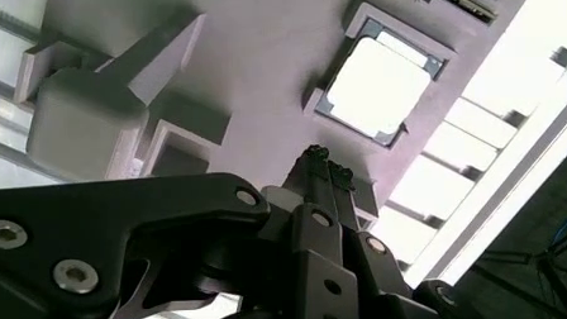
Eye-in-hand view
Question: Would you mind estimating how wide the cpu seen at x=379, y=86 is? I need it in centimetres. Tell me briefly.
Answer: Side to side, the width of the cpu seen at x=379, y=86 is about 4.4 cm.

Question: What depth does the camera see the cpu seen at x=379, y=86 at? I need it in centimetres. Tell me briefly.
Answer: The cpu seen at x=379, y=86 is at a depth of 25.9 cm.

